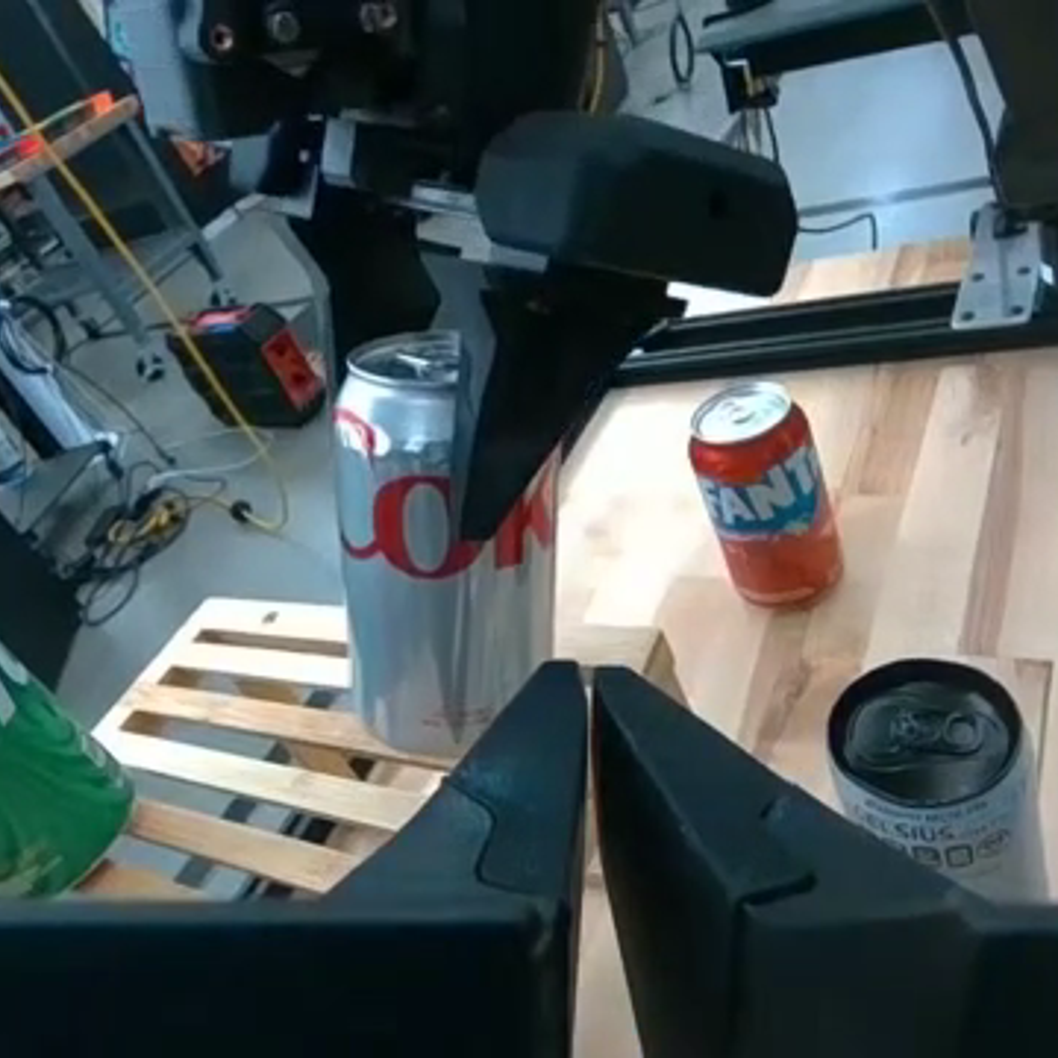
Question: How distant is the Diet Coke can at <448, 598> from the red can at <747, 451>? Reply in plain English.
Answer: Approximately 10.9 inches.

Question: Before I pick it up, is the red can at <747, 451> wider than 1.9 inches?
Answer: yep

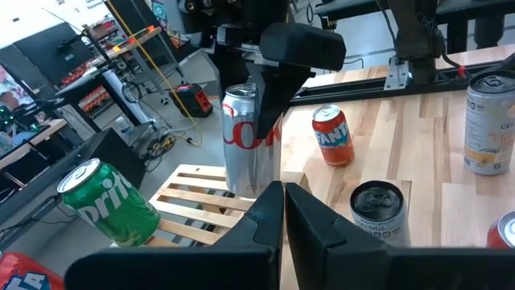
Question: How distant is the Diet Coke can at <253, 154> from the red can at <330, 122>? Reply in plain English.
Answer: Approximately 10.4 inches.

